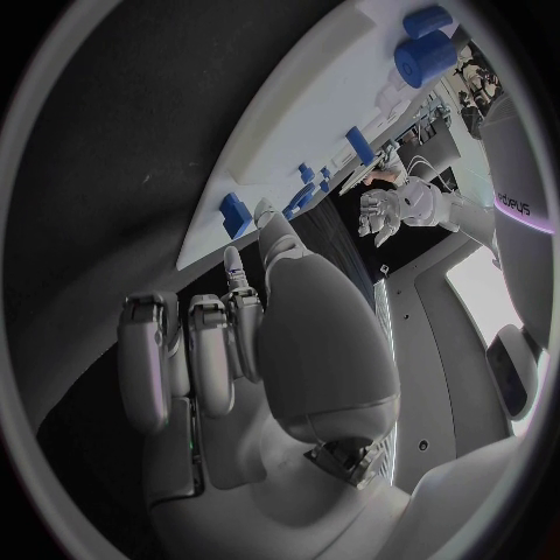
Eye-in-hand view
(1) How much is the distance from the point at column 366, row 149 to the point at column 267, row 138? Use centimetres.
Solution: approx. 13.6 centimetres
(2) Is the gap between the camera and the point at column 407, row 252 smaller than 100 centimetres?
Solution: no
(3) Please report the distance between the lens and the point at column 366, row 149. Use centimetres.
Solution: approx. 13.6 centimetres
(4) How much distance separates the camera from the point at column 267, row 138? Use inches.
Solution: approx. 2.9 inches
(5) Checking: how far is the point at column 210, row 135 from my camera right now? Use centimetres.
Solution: approx. 6.9 centimetres
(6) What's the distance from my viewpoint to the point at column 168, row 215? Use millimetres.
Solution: approx. 92 millimetres
